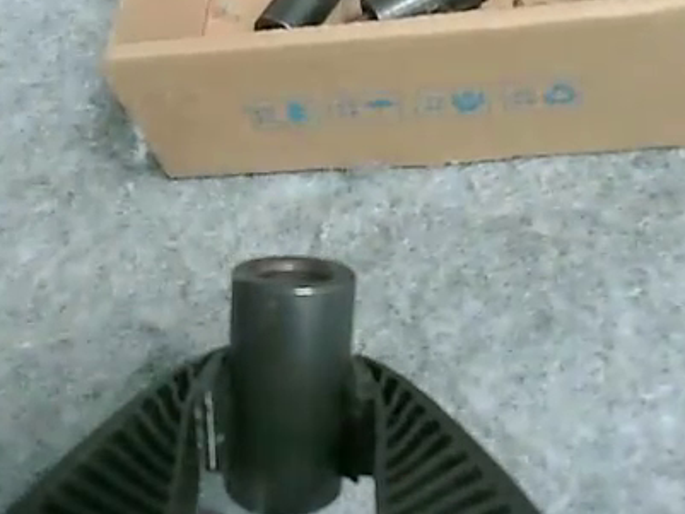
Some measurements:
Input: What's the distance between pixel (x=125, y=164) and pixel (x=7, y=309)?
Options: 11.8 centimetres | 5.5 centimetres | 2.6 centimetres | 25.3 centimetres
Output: 5.5 centimetres
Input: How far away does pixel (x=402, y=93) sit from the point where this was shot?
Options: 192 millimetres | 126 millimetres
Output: 192 millimetres
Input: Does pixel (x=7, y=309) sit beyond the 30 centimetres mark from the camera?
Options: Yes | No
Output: No
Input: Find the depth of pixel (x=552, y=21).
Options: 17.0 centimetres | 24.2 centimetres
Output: 17.0 centimetres
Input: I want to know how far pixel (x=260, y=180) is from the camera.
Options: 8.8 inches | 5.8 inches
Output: 8.8 inches
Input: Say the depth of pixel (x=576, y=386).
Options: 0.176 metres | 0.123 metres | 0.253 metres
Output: 0.176 metres
